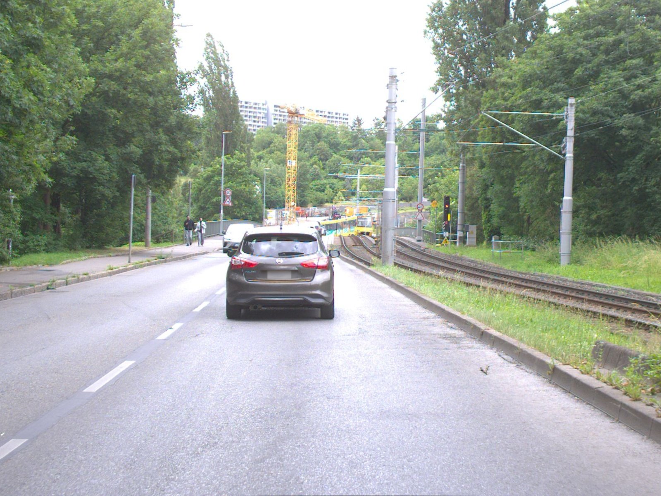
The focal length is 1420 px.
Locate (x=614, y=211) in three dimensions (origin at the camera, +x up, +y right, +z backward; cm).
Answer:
(190, 1479, -7352)

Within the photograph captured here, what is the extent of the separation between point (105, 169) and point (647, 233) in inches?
1053

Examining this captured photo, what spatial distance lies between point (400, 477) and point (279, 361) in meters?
7.64

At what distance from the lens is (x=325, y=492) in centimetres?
841

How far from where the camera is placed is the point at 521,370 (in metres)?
15.7

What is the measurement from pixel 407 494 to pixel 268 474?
1081 millimetres

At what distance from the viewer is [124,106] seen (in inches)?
2214

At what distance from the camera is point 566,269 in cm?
5865

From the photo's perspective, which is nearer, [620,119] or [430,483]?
[430,483]

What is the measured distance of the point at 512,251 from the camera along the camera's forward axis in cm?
7679

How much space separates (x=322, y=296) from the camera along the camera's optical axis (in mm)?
21962

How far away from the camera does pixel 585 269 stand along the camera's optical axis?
56.2 meters

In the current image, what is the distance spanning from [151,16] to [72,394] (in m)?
48.3

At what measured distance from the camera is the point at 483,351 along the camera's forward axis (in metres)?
18.2

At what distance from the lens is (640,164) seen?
6059 centimetres

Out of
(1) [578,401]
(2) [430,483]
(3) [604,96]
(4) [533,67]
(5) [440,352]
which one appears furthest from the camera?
(4) [533,67]

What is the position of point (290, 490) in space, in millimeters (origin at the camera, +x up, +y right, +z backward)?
(-1430, -236, -8424)

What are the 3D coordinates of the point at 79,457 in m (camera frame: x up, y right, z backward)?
(-1.40, -1.69, -9.53)

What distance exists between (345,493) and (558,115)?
56.2m

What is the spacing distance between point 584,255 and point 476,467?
52.3 meters

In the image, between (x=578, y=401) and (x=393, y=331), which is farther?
(x=393, y=331)

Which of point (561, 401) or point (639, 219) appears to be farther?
point (639, 219)

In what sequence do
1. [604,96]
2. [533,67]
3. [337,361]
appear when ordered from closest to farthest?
[337,361] < [604,96] < [533,67]
